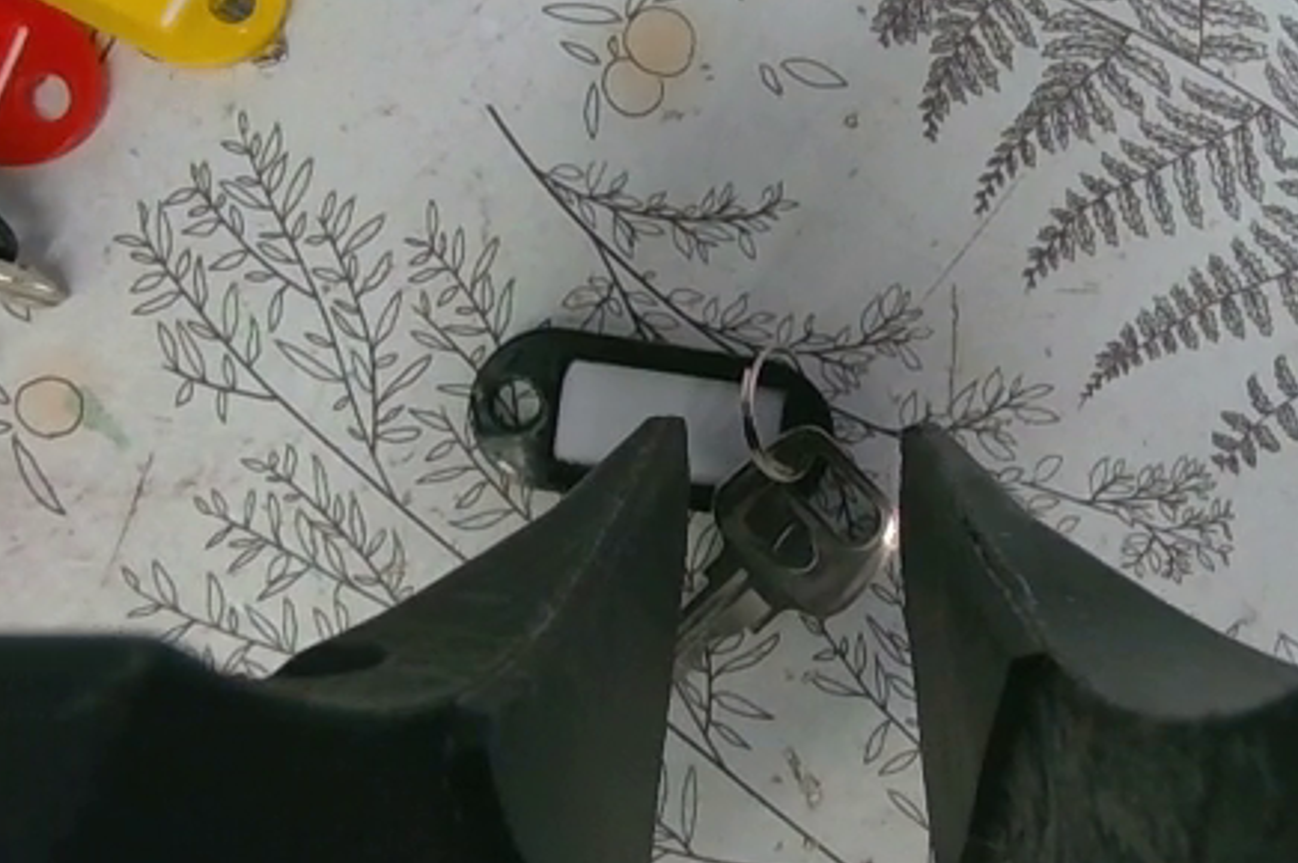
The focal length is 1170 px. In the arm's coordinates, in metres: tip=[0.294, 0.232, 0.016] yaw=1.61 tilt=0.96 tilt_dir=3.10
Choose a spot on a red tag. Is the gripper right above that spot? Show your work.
Red tag: at (7, 69)
Spot straight below the gripper: (785, 451)
Error right in the picture ≈ -0.099 m
Error up in the picture ≈ 0.049 m
Picture right, in the arm's axes = (cos(yaw), sin(yaw)) = (cos(1.61), sin(1.61)) = (-0.039, 0.999)
Picture up, in the arm's axes = (-sin(yaw), cos(yaw)) = (-0.999, -0.039)
Move = error right × picture right + error up × picture up = -0.099 × (-0.039, 0.999) + 0.049 × (-0.999, -0.039) = (-0.045, -0.101) m
New position = tip + move = (0.294, 0.232) + (-0.045, -0.101) = (0.249, 0.131) m
Length of the move = √((-0.045)² + (-0.101)²) = 0.111 m
Lined up (within 0.02 m)? 0.111 ≥ 0.02, so no
